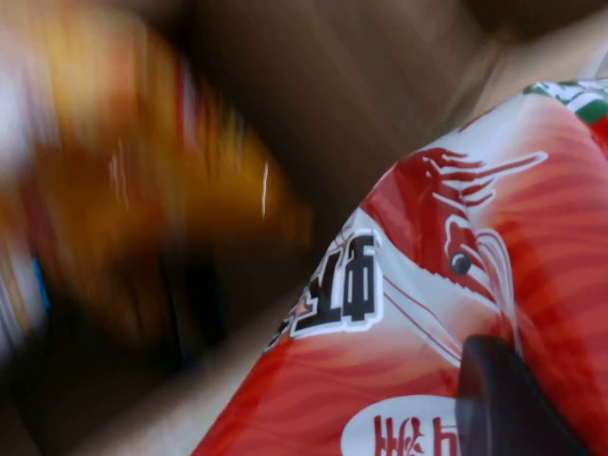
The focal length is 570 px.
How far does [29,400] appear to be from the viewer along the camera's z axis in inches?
12.44

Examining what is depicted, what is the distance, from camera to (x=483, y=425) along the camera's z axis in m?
0.081

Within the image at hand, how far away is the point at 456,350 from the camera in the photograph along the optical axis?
0.113m

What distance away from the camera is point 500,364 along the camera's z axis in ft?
0.317

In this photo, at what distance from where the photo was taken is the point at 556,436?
7.6cm

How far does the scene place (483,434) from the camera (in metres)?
0.079
